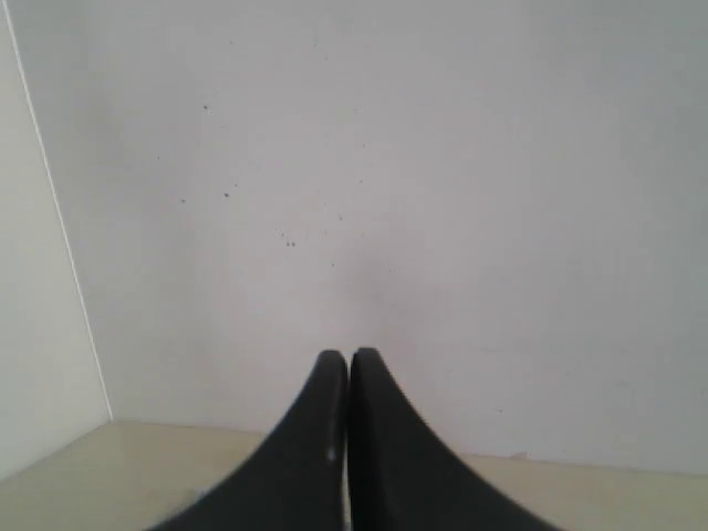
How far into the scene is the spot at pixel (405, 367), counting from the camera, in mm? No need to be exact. 740 mm.
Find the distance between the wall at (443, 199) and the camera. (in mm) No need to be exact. 650 mm.
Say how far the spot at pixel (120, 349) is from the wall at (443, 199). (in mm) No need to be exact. 655 mm.
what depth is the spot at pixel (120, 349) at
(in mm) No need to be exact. 971 mm.
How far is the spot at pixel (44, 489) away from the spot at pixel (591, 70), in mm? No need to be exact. 935 mm.
